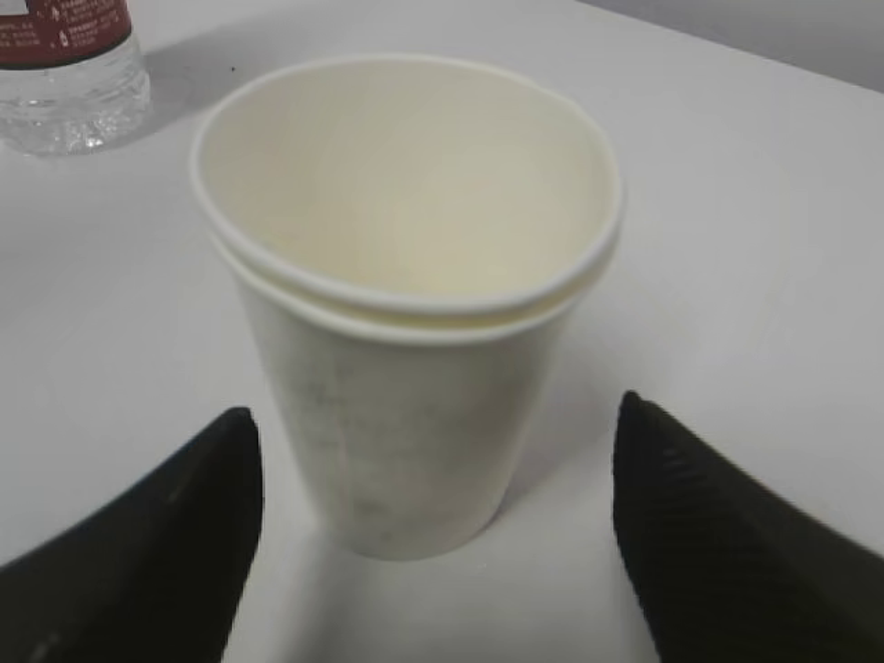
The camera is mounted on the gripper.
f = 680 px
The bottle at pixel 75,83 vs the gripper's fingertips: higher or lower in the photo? In the photo, the bottle at pixel 75,83 appears higher than the gripper's fingertips.
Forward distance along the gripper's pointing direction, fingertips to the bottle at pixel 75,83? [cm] 16.5 cm or so.
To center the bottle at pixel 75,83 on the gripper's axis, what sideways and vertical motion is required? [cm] It's 12.9 cm left and 4.4 cm up in the gripper's frame.
